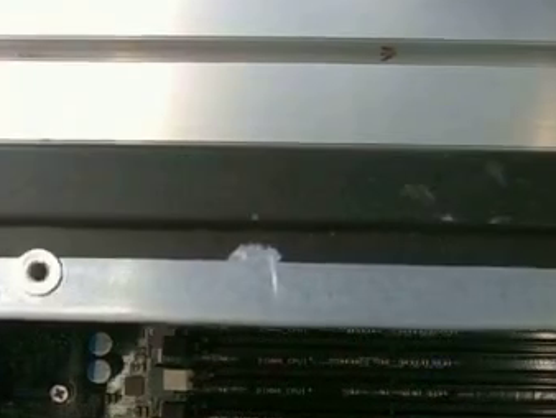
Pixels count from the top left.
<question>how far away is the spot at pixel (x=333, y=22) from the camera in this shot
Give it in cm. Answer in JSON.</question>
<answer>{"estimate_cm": 25.1}</answer>
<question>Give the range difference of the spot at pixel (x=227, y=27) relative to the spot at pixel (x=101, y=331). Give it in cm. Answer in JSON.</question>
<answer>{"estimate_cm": 3.6}</answer>
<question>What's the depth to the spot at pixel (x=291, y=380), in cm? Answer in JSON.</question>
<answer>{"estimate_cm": 21.1}</answer>
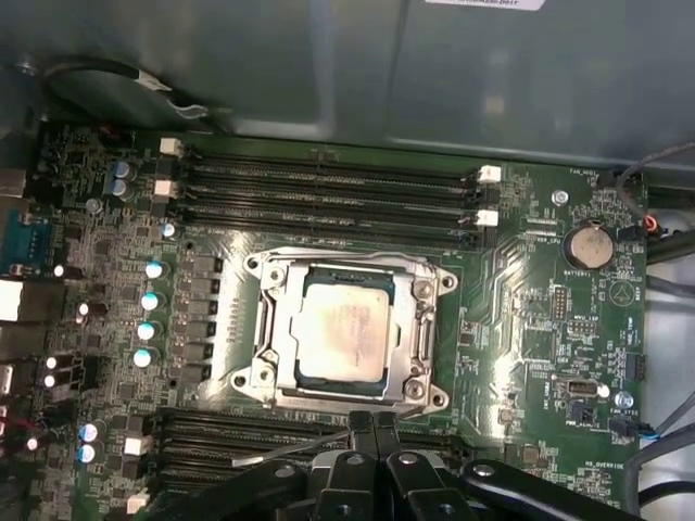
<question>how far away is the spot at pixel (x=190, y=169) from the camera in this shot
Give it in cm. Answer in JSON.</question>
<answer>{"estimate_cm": 20.5}</answer>
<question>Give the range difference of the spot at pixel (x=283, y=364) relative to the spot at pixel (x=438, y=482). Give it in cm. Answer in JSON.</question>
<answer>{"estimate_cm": 9.5}</answer>
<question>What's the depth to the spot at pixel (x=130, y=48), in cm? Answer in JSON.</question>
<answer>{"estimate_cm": 15.3}</answer>
